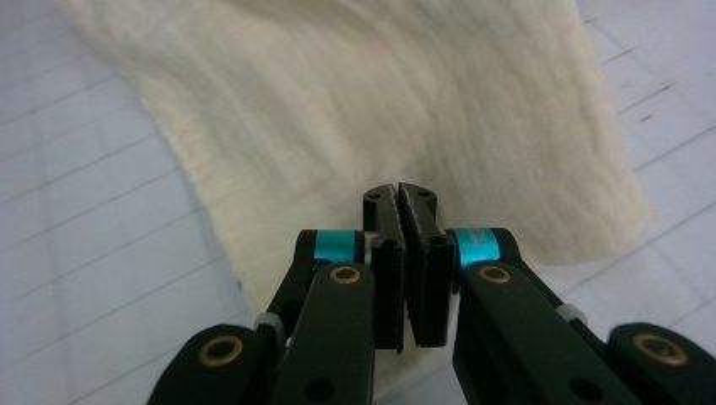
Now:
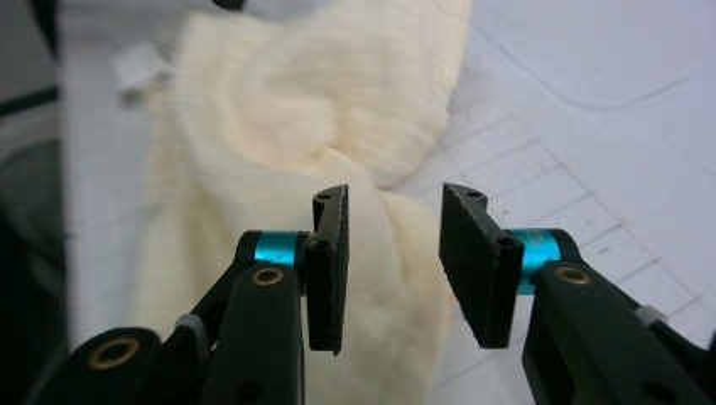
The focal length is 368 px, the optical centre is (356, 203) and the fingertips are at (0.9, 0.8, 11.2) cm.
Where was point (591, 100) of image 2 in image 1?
out of view
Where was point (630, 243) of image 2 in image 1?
[681, 107]
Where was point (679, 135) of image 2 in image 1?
out of view
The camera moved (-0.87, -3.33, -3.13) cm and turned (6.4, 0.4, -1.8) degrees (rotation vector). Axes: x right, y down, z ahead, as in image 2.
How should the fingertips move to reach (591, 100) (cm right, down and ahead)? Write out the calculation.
In image 1: out of view, so can't triangulate
Depth ≈ 20.7 cm
Right of the camera ≈ 13.4 cm
Down from the camera ≈ -5.9 cm
From the fingertips = (right, down, depth) − fingertips = (13.4, -5.9, 20.7) − (0.9, 0.8, 11.2) = (12.5, -6.7, 9.5) cm
Between the fingers? no
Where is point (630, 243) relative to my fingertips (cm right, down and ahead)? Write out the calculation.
In image 1: (681, 107)
Lens distortion: small
Without the rotation = (681, 107) rotated by (-6.4, -0.4, 1.8) degrees = (672, 160)
Parallax in y = 160 − 243 = -83 px
Pixels from centre = 160 − 203 = -43 px
Depth = (focal length × move down − pixels from centre × move ahead) ÷ parallax = (368 × (-3.33) − (-43) × (-3.13)) ÷ (-83) = (-1225.44 − 134.59) ÷ (-83) = -1360.03 ÷ (-83) = 16.4 cm
Right of the camera ≈ 12.4 cm
Down from the camera ≈ 1.8 cm
From the fingertips = (right, down, depth) − fingertips = (12.4, 1.8, 16.4) − (0.9, 0.8, 11.2) = (11.5, 1.0, 5.2) cm
Between the fingers? no
